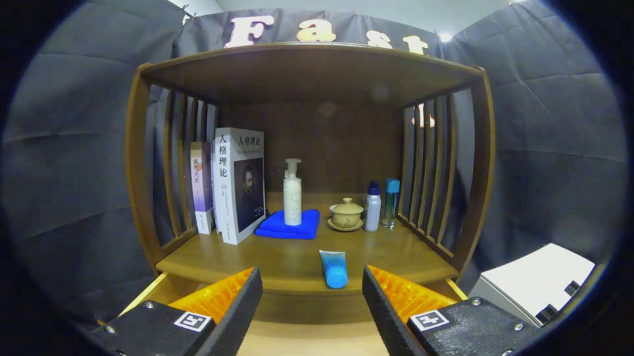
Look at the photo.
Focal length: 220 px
[request] The large white book @ (x=239, y=184) and the white pump bottle @ (x=292, y=194): which of them is farther from the lens?
[reply] The white pump bottle.
[request] Say the depth of point (x=187, y=252). Write numbers in words.
[reply] Thirty-five centimetres.
[request] Which has the larger depth value, the blue cap @ (x=393, y=186) or the countertop @ (x=252, y=259)?
[reply] The blue cap.
[request] Guess how far the small lidded tea cup @ (x=346, y=214) is from the lens. Write numbers in words.
[reply] Forty-nine centimetres.
[request] Depth of the cabinet @ (x=312, y=72) from the viewer? Write numbers in words.
[reply] Thirty-two centimetres.
[request] Am I right that the blue tube @ (x=334, y=268) is closer to the camera than the thinner purple book @ (x=201, y=187), or not? (Y/N)
[reply] Y.
